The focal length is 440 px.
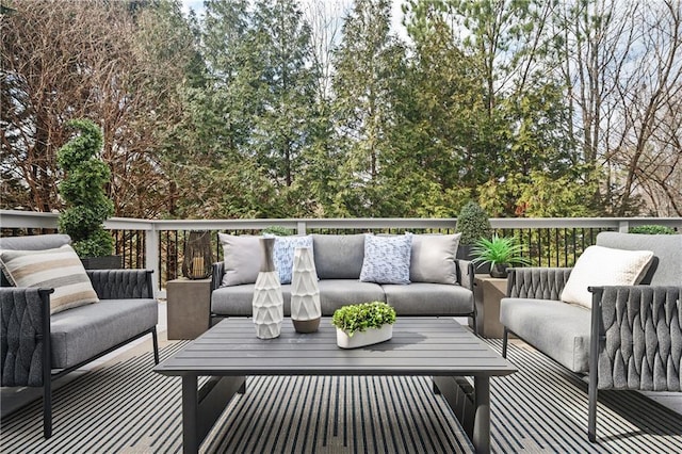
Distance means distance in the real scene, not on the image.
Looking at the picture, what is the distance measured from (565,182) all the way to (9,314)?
306 inches

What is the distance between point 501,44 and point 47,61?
724cm

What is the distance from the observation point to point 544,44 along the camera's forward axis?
25.0 feet

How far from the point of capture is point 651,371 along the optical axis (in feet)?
6.07

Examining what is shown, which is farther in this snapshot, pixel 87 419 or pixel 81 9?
pixel 81 9

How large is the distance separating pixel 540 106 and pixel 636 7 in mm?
2195

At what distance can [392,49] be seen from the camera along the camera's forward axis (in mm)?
7703

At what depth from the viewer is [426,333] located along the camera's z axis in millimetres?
2125

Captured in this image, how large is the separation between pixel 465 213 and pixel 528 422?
2777mm

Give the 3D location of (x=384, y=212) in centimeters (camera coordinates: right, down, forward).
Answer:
(77, -26, 777)

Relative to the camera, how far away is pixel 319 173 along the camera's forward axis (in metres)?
7.72

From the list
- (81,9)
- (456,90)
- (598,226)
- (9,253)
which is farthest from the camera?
(456,90)

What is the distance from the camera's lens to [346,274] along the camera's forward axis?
146 inches

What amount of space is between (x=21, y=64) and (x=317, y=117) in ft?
14.3

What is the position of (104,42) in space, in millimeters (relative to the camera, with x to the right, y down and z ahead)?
(-3691, -2891, 6805)

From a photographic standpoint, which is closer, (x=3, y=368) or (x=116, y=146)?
(x=3, y=368)

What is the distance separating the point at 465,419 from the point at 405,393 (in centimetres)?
63

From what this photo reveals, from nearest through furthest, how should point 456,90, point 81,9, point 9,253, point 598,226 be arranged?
point 9,253
point 598,226
point 81,9
point 456,90

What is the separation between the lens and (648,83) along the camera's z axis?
7363 millimetres

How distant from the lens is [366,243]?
3.69m

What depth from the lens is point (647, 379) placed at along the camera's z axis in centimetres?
184

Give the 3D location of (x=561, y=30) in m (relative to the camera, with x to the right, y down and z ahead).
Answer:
(3.84, -3.43, 7.59)
